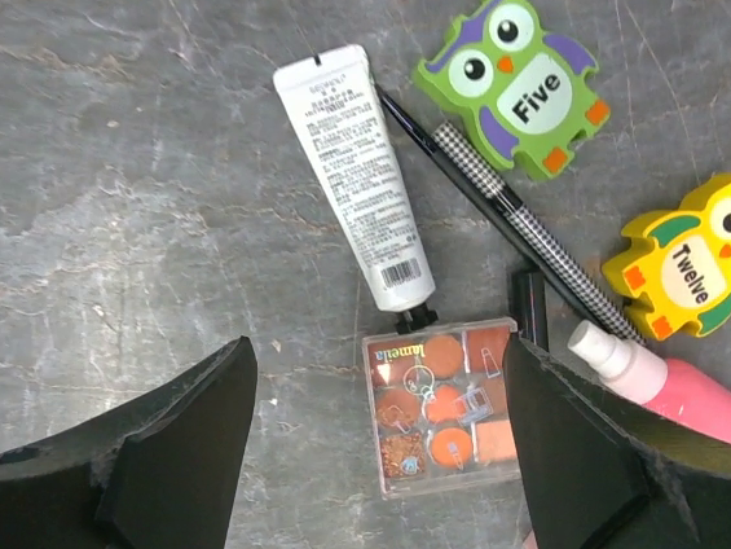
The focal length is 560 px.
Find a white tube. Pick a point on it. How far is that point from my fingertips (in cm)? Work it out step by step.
Where the fingertips would meet: at (379, 351), depth ≈ 15.0 cm
White tube: at (325, 84), depth ≈ 21.9 cm
Forward = object depth − fingertip depth = 21.9 − 15.0 = 6.9 cm
Right of the fingertips ≈ -2.2 cm
Down from the fingertips ≈ -9.6 cm
Straight-line distance = √(forward² + right² + down²) = √(6.9² + (-2.2)² + (-9.6)²) = 12.0 cm
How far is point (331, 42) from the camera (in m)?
0.222
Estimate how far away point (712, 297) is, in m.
0.232
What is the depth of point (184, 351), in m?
0.232
